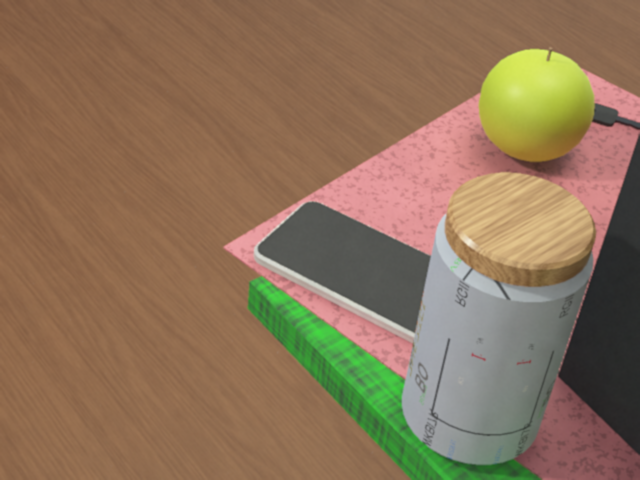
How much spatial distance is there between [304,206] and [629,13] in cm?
193.2

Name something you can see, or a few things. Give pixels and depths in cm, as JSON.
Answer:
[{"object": "key", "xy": [611, 117], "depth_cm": 89.4}, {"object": "phone", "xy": [349, 265], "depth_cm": 72.8}]

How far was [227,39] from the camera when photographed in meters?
2.275

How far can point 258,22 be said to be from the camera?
2336 mm

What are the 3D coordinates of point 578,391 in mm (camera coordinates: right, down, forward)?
(153, 90, 670)

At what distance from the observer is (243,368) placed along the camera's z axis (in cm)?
161.3

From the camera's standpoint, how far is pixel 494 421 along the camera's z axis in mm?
595

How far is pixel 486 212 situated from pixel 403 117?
1.585 meters

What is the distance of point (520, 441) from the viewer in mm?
616

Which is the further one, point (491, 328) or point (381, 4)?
point (381, 4)

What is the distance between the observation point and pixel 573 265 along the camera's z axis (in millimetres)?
536

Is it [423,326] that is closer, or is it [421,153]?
[423,326]

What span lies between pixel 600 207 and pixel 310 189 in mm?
1146

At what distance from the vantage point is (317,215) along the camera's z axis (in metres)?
0.763

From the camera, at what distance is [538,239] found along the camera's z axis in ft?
1.779

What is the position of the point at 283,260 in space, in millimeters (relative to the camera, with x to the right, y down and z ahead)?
(-23, 13, 726)

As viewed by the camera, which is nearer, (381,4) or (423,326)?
(423,326)

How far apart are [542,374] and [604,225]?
24.5 cm
